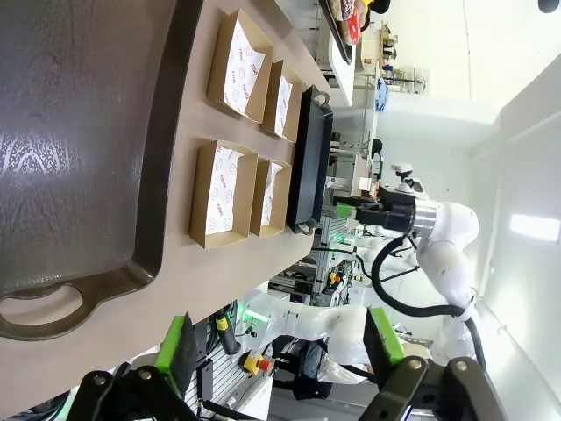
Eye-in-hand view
Looking at the surface at (206, 258) and the surface at (501, 322), what sits nearer the lens is the surface at (206, 258).
From where the picture was taken, the surface at (81, 22) is about 194 millimetres away.
Looking through the camera, the surface at (51, 320) is about 214 millimetres away.
The camera sees the surface at (430, 67) at a depth of 3990 millimetres.
The distance of the surface at (51, 320) from the surface at (81, 22) is about 256 millimetres.
